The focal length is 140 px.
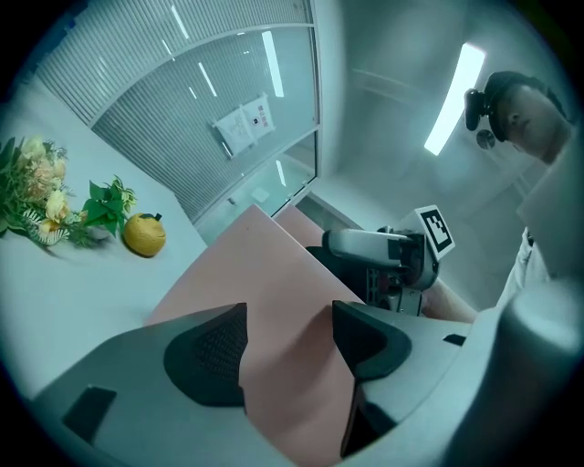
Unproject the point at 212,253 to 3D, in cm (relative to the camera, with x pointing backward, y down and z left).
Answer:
(-10.6, 1.5, 6.5)

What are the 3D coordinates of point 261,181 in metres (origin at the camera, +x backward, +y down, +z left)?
(-2.422, -0.998, 0.522)

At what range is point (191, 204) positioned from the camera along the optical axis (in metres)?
1.053

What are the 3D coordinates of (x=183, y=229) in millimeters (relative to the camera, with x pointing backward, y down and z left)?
(-494, -27, 442)

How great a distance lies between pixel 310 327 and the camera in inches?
3.68

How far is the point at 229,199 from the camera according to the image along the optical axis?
239.7cm

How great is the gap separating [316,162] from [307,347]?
237.3cm

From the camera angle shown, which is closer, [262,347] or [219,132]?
[262,347]

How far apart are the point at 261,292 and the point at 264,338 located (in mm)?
36

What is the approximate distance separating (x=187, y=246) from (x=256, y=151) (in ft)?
3.721

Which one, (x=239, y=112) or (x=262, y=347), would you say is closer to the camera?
(x=262, y=347)

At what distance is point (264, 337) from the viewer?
8.9 centimetres

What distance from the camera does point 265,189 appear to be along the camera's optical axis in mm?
2354

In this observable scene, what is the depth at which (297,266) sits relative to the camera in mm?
106

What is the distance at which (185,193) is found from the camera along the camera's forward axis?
0.951 metres

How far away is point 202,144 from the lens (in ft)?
2.606

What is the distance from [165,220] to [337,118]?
2240 millimetres

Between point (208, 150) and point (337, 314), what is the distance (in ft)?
4.050

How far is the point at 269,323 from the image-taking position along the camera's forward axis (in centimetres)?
9.4

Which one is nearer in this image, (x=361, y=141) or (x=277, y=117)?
(x=277, y=117)

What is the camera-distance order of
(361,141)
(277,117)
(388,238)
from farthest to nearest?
(361,141) → (277,117) → (388,238)

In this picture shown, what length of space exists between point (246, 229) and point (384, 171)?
3083 mm

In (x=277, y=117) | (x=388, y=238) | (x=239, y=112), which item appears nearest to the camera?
(x=388, y=238)
